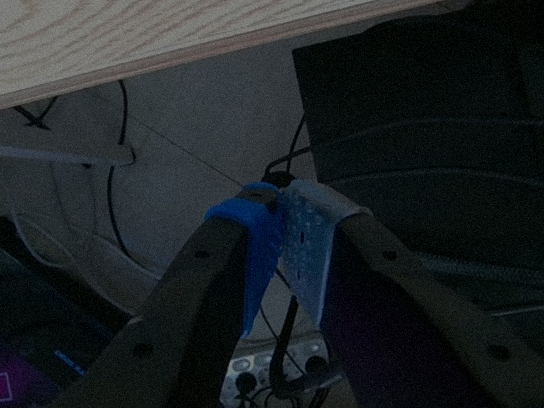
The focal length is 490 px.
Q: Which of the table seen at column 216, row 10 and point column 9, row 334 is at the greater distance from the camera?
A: point column 9, row 334
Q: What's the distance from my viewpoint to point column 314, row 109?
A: 14.8 in
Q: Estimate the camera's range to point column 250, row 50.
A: 33.8 in
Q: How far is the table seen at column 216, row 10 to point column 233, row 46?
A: 0.5 in
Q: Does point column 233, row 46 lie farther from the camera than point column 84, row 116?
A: no
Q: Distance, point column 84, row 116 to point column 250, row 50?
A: 13.3 in
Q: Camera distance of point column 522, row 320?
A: 14.3 in
